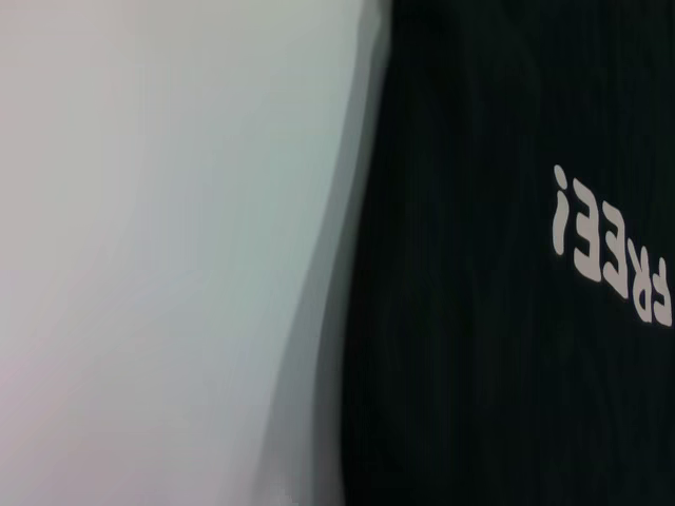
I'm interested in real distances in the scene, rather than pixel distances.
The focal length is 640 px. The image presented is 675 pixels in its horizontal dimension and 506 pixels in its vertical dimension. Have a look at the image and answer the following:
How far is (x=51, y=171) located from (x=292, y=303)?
76 millimetres

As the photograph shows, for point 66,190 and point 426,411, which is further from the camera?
point 426,411

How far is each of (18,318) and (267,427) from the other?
0.234 feet

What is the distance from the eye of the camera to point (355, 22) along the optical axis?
0.774ft

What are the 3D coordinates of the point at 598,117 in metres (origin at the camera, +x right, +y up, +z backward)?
(0.164, 0.086, -0.396)

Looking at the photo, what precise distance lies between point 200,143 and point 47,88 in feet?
0.14

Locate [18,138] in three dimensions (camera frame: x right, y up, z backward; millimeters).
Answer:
(-67, 25, -139)

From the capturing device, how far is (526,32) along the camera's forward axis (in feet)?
1.10

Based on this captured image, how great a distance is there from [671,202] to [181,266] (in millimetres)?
428

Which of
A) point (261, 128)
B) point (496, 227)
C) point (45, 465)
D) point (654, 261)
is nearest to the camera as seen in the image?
point (45, 465)

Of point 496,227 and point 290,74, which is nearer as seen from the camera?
point 290,74

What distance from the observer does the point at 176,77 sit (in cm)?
17.2

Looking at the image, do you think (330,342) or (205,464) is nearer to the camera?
(205,464)

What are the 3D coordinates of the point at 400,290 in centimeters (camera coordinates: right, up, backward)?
(2.3, -1.1, -21.3)

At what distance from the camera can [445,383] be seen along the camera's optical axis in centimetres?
22.1

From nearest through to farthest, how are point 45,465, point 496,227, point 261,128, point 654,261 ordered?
1. point 45,465
2. point 261,128
3. point 496,227
4. point 654,261

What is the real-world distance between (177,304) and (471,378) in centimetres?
12.2

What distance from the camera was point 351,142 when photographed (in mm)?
223

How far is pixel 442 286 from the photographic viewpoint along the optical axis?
23.2 centimetres

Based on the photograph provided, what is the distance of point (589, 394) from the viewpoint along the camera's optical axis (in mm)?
317

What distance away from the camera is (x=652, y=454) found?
14.38 inches

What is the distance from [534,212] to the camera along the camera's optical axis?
30.6 cm

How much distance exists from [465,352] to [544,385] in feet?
0.23
